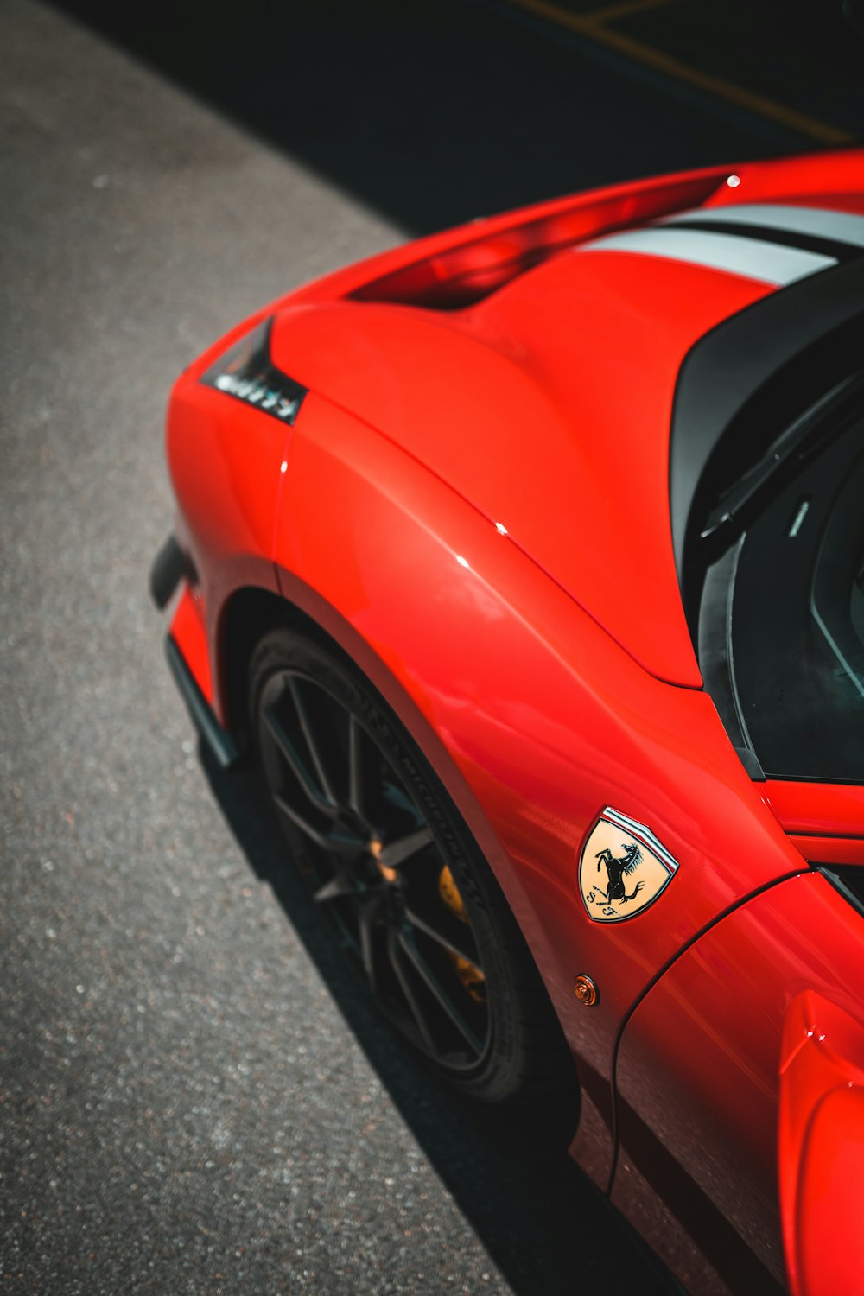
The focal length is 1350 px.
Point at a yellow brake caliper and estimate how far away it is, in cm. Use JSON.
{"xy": [456, 959], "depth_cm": 191.7}
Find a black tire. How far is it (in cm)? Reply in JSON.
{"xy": [401, 873], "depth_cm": 189.9}
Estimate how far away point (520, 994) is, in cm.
169.0
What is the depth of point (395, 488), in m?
1.665
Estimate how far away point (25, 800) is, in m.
2.380
